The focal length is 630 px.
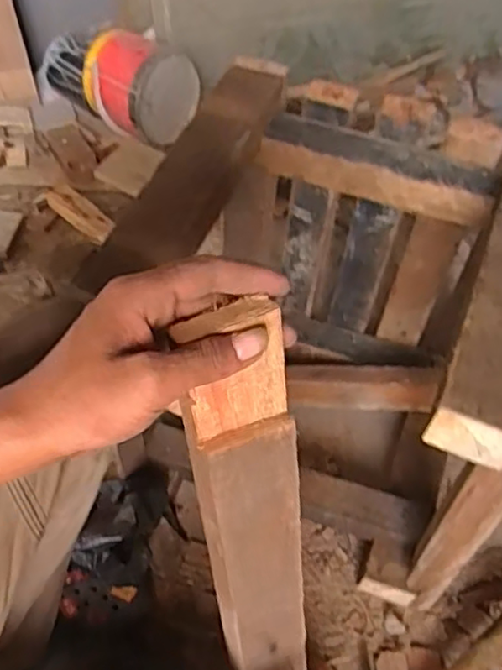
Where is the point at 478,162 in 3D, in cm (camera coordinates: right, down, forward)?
(22.8, -16.2, 70.6)

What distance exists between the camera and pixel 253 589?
1.355 ft

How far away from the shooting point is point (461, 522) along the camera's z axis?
1.824ft

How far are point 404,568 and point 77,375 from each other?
1.829ft

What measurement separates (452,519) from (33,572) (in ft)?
1.234

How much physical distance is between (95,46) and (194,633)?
41.98 inches

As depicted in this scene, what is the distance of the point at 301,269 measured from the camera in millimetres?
896

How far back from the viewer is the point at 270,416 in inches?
14.02

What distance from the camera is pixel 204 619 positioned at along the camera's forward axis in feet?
2.246

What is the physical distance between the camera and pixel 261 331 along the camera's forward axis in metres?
0.318

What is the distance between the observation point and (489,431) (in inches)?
17.83

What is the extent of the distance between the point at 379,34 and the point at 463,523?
1172mm

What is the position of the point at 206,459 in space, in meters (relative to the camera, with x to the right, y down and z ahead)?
(-0.025, 0.070, 0.337)

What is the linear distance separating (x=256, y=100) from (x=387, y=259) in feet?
0.839

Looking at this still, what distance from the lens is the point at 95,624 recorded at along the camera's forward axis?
2.126ft

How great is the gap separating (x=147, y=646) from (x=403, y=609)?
1.026ft

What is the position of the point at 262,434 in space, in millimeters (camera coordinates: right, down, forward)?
(6, 58, 347)

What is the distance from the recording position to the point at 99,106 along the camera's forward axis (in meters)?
1.323
